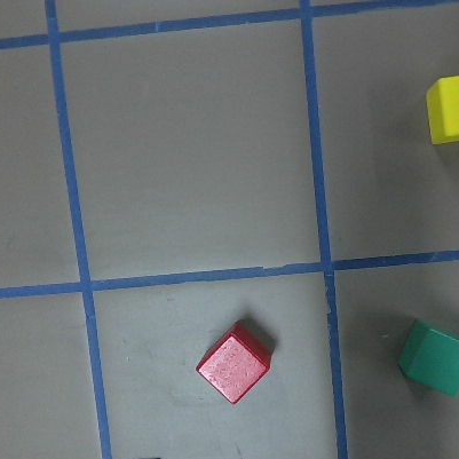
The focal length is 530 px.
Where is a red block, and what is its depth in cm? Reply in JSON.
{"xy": [237, 361], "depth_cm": 48.1}
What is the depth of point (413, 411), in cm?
53.3
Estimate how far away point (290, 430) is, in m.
0.54
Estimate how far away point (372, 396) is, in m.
0.53
